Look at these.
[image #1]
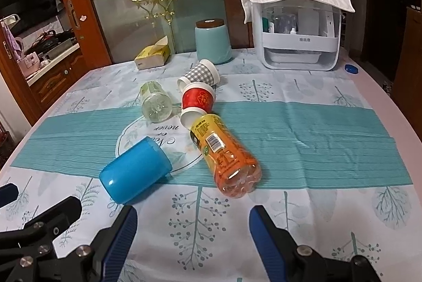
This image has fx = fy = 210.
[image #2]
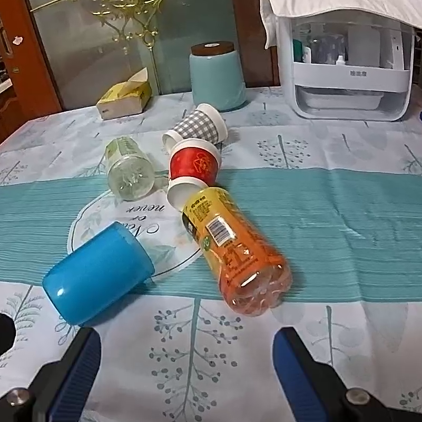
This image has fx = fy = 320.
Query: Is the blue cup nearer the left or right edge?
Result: Left.
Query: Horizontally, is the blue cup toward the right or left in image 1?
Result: Left.
